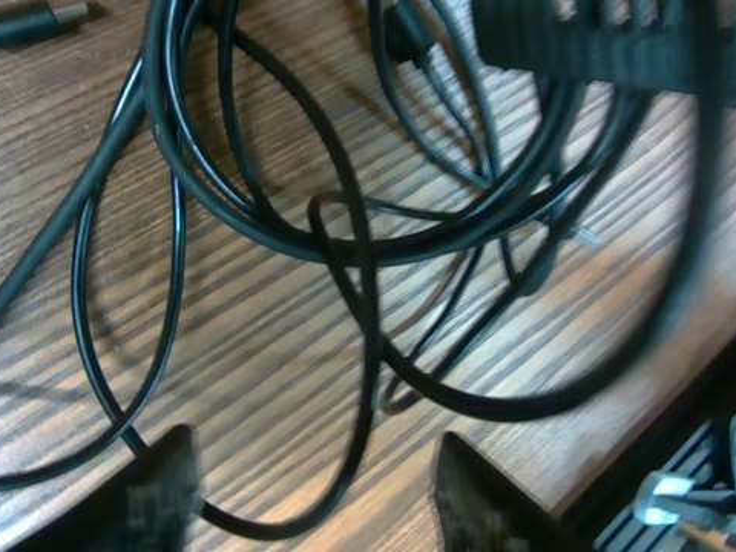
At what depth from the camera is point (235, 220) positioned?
12.1 centimetres

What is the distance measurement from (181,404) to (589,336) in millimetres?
189

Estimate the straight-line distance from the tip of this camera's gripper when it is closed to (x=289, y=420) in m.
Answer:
0.072

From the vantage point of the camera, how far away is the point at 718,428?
289mm

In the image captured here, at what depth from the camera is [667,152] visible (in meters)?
0.243

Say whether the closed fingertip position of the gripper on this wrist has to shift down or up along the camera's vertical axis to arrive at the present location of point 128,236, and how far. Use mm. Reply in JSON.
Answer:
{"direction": "up", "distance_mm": 44}

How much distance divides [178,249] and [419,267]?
0.084 meters

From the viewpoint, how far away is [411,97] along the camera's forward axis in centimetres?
16.0

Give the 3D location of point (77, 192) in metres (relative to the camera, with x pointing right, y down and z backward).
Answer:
(-0.070, -0.020, -0.113)

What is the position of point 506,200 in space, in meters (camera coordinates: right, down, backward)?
(0.032, -0.017, -0.118)

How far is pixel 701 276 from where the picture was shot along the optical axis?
0.943ft

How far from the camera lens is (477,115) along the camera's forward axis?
17.6cm

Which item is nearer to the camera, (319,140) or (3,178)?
(3,178)

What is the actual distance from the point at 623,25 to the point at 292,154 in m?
0.085

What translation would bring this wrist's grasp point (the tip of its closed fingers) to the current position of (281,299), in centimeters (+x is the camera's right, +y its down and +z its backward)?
(-1.7, -2.7, -5.7)

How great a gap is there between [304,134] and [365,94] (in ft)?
0.078

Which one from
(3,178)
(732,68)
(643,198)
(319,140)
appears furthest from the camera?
(643,198)

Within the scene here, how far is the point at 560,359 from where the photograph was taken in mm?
236

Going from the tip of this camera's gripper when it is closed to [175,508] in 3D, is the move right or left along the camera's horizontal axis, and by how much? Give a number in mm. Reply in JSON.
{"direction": "left", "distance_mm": 22}

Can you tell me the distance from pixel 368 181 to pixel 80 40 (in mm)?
87

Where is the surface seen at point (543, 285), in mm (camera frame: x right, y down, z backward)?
(73, 4, -217)

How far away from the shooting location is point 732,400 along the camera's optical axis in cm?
29.3

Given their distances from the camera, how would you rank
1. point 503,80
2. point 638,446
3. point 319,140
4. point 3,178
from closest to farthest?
point 3,178, point 319,140, point 503,80, point 638,446

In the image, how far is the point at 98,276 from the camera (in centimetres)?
12.2

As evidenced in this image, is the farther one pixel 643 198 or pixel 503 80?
pixel 643 198

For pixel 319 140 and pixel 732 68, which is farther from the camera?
pixel 319 140

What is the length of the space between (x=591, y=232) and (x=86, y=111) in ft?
0.657
